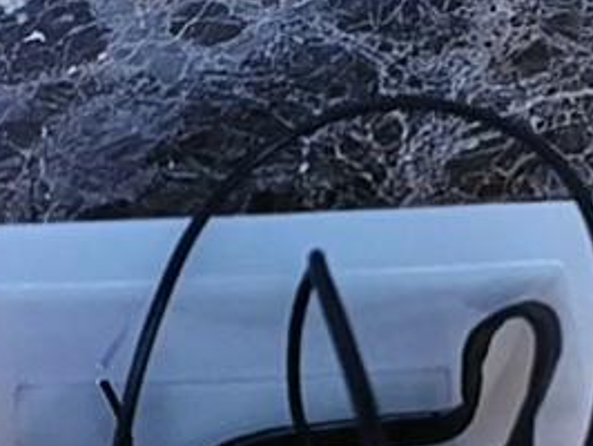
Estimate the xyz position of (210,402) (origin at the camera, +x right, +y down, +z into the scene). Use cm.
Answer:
(-1.9, 3.9, 16.3)

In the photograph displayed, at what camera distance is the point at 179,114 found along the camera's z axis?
7.52 inches

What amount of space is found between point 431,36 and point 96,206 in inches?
3.84

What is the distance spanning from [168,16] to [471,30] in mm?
82

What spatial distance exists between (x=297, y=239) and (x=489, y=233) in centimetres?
2.5

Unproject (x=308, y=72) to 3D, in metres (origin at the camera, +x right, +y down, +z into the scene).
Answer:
(0.003, -0.039, 0.195)

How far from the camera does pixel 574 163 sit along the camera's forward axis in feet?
0.615

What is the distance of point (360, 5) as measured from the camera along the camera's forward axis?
20.3 cm

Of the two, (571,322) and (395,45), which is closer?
(571,322)

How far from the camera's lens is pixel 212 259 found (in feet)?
0.318

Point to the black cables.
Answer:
[355,442]

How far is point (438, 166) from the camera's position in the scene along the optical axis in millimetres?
187

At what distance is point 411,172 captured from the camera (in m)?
0.186

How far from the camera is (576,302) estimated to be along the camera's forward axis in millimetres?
95

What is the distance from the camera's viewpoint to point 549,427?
9.0 cm

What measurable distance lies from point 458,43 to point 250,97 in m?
0.058

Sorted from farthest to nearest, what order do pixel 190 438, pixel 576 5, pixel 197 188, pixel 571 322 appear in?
1. pixel 576 5
2. pixel 197 188
3. pixel 190 438
4. pixel 571 322

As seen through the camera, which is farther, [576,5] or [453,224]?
[576,5]
